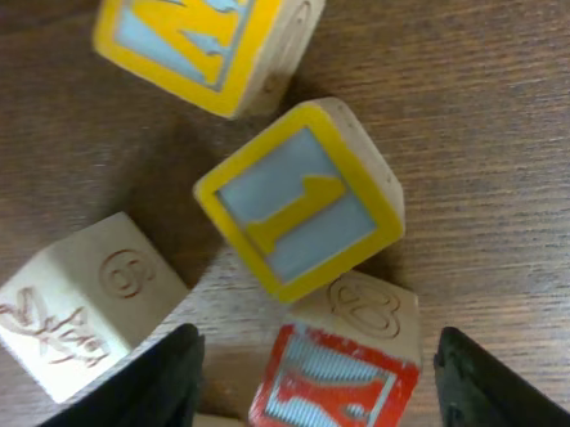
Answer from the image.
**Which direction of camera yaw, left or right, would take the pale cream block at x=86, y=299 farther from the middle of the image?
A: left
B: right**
B

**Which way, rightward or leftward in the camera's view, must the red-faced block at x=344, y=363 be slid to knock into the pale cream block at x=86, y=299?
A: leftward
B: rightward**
A

